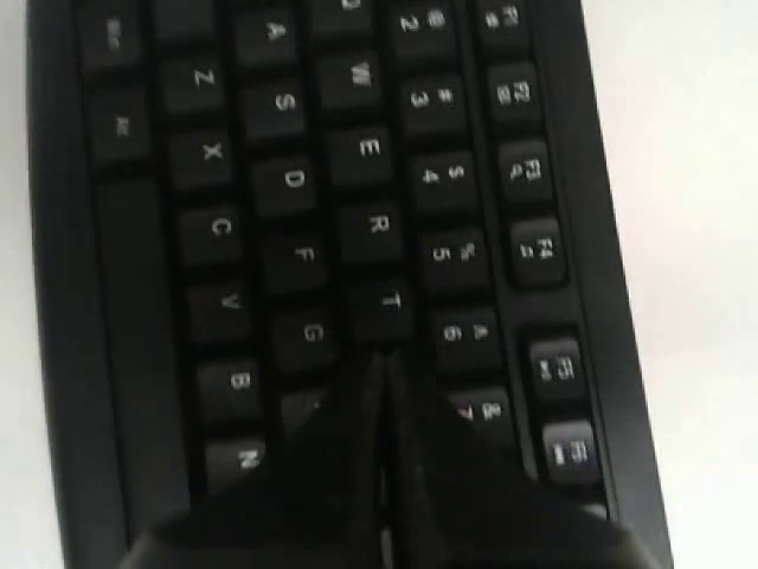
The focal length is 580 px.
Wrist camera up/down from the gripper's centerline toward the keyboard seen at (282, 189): up
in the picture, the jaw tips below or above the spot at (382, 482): above
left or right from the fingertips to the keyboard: left
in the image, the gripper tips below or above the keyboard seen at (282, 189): below
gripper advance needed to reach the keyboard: 3.5 cm
